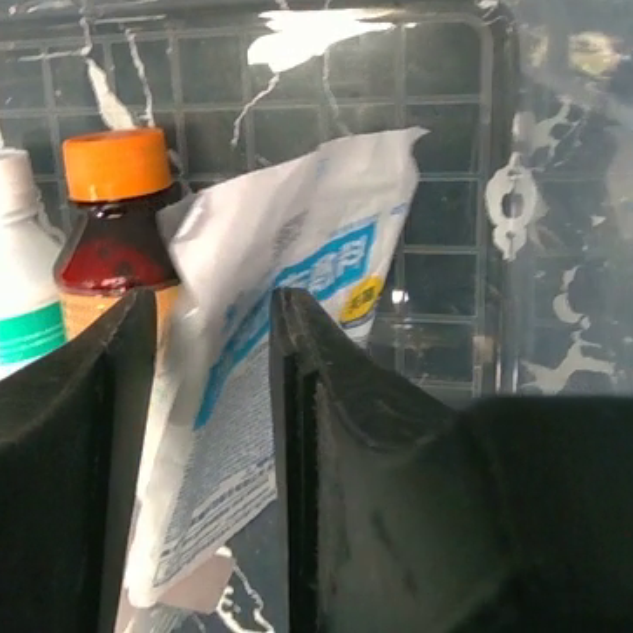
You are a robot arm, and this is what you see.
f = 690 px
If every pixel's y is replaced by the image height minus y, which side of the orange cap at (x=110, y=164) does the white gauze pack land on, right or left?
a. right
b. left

a.

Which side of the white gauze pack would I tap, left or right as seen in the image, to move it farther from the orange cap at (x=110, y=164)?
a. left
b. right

a.

